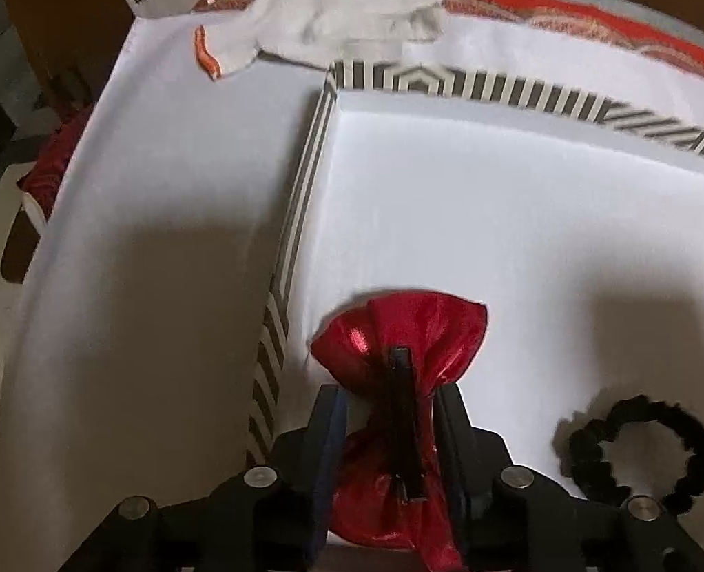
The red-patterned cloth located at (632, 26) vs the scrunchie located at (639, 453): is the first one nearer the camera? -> no
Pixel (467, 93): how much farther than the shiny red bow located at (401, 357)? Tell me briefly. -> Just about 1.9in.
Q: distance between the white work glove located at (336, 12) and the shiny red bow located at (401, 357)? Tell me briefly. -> I'd say 9.8in.
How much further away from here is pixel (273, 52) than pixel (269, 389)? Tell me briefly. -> I'd say 3.9in.
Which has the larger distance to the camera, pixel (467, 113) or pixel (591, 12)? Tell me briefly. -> It's pixel (591, 12).
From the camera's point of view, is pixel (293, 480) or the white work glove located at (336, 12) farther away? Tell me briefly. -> Probably the white work glove located at (336, 12).
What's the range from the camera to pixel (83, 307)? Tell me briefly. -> Looks like 7.3in.
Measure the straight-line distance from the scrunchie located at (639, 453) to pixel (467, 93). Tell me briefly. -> It's about 7.6in.
